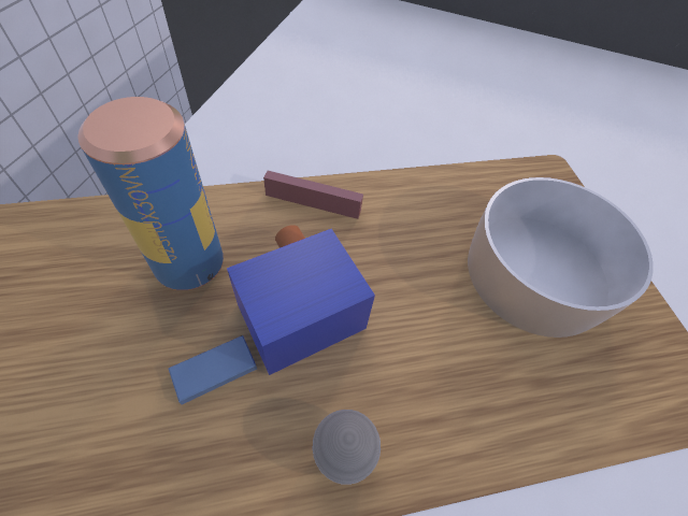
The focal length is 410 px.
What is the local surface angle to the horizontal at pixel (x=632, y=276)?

88 deg

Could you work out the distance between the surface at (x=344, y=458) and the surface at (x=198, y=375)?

0.111 meters

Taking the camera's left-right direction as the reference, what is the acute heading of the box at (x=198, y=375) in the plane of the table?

29 deg

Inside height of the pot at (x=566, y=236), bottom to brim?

0.045 meters

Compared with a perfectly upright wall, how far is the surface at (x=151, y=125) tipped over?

90 deg

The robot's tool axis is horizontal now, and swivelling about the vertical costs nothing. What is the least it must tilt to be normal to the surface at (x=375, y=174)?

89 deg

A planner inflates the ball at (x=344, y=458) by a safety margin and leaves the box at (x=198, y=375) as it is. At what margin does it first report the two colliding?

0.060 meters

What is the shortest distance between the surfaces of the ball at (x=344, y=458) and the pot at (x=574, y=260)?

0.132 meters

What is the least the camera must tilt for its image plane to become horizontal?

35 deg

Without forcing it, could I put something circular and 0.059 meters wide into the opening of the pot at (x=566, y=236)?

Yep

